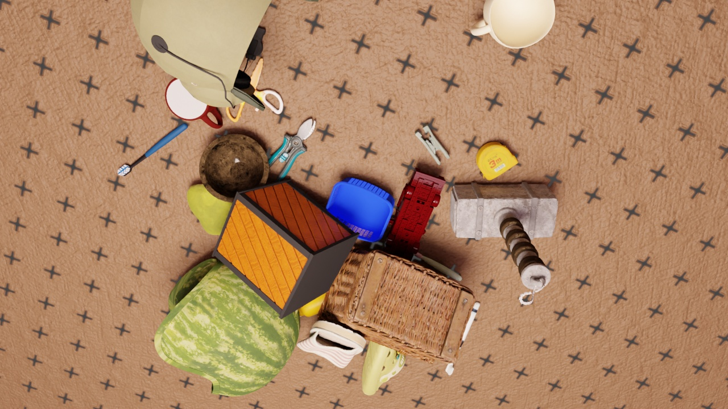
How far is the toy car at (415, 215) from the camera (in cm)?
96.0
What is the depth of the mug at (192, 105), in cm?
88.5
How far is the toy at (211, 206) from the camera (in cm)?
98.1
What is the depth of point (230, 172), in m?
0.910
